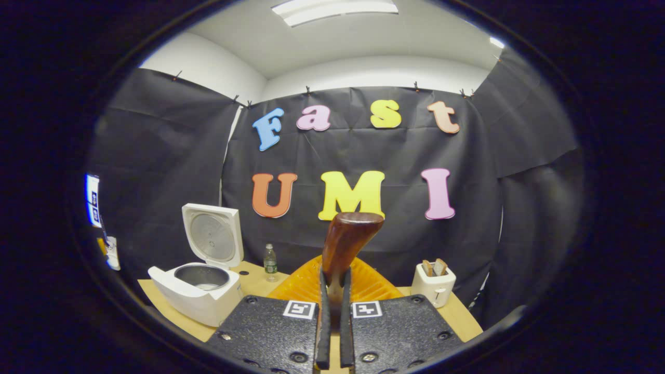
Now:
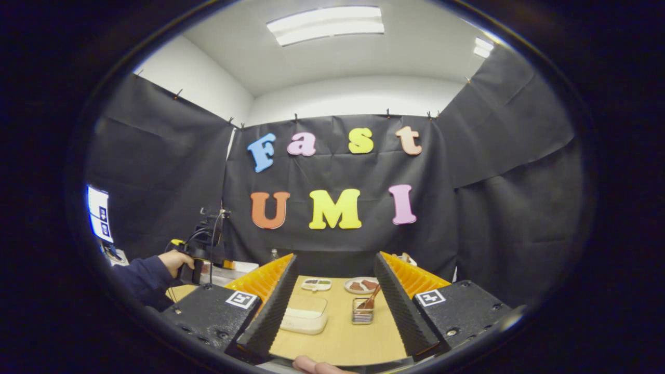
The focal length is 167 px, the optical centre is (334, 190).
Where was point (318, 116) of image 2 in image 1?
[334, 88]
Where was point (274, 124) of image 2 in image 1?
[283, 99]
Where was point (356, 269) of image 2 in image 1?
hidden
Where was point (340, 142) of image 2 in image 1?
[359, 115]
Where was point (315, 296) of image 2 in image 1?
hidden
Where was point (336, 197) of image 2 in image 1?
[354, 181]
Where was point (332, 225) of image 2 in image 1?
[348, 216]
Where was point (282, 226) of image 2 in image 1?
[286, 215]
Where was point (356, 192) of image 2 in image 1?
[380, 175]
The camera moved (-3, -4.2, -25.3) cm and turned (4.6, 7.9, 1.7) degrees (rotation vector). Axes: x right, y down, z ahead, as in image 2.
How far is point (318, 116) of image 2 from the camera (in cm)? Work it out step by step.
In image 1: (334, 88)
Lens distortion: too large to triangulate
Depth ≈ 137.2 cm
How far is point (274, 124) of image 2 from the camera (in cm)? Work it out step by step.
In image 1: (283, 99)
Lens distortion: too large to triangulate
Depth ≈ 132.5 cm
